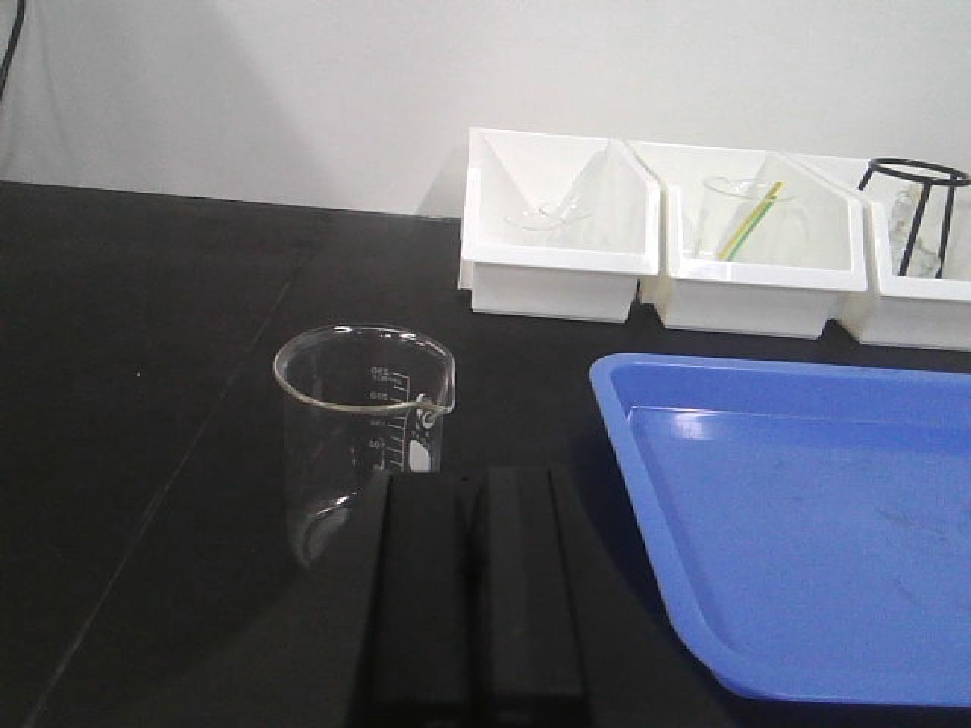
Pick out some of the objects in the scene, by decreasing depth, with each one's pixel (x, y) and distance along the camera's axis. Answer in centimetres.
1. yellow green stick: [729, 251], 66.3 cm
2. white plastic bin: [562, 226], 64.8 cm
3. clear glass beaker: [741, 220], 63.8 cm
4. white plastic bin: [894, 310], 59.3 cm
5. white plastic bin: [797, 296], 59.1 cm
6. blue plastic tray: [806, 528], 39.1 cm
7. clear glass beaker: [361, 401], 35.9 cm

